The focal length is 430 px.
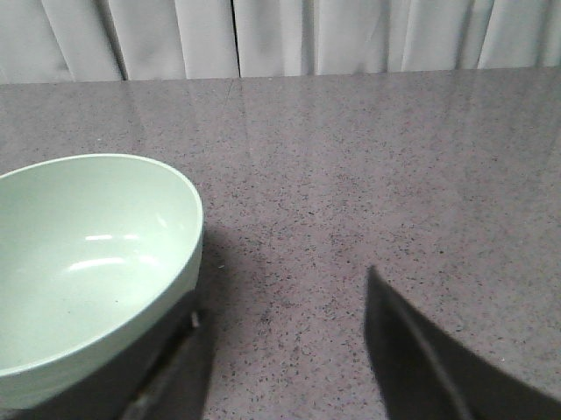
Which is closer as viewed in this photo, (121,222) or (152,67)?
(121,222)

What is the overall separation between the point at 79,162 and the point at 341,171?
275 mm

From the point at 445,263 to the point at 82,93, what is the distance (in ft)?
1.995

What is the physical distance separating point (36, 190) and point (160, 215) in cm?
9.9

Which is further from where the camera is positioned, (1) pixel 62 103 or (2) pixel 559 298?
(1) pixel 62 103

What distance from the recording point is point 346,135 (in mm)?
562

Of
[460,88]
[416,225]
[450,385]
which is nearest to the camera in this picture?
[450,385]

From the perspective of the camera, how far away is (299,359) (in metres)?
0.313

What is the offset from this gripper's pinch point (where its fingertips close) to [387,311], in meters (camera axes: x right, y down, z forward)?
(0.021, -0.007, -0.021)

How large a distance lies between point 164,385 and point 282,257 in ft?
1.035

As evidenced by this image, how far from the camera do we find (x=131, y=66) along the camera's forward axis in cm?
72.3

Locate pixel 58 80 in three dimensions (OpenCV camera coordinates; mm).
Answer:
(-374, -205, 742)

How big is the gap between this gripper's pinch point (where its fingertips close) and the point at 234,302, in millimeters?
248

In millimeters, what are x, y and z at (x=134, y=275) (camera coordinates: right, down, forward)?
(-121, 64, 367)

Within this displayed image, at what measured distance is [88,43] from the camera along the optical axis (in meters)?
0.696

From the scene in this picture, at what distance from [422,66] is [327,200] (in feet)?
1.254

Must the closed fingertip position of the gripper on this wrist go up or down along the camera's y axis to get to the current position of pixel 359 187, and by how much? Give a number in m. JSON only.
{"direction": "up", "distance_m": 0.045}

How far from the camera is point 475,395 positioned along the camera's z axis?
2.58 inches

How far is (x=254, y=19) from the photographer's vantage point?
672 millimetres

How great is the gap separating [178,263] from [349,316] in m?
0.143

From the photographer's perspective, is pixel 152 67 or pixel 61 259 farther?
pixel 152 67

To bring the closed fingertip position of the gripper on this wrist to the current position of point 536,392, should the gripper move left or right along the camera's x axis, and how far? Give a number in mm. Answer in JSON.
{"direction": "right", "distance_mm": 37}

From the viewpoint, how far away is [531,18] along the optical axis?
660 mm

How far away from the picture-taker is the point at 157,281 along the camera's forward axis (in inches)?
14.10

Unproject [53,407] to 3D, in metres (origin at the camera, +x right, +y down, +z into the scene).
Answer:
(-0.034, 0.031, 0.066)

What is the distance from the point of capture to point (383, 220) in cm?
42.8

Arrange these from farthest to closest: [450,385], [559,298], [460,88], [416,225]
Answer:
[460,88], [416,225], [559,298], [450,385]
